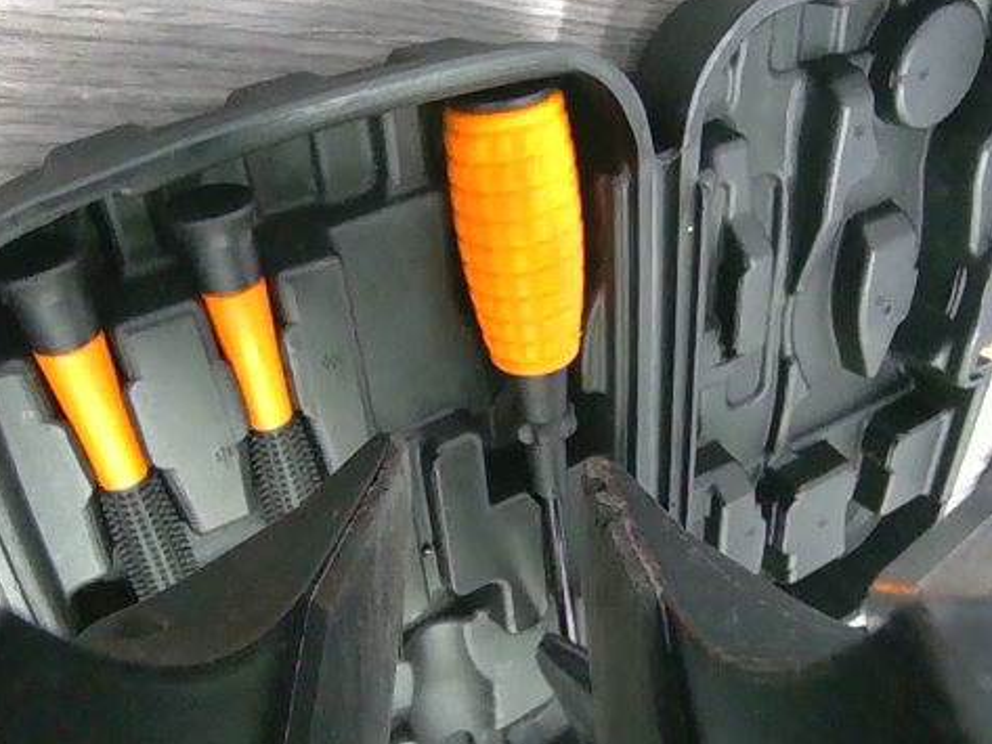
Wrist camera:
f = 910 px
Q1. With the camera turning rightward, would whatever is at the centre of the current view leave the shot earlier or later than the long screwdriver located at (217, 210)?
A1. Later.

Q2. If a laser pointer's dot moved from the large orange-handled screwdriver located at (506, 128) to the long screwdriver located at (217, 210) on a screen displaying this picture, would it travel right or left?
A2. Left.

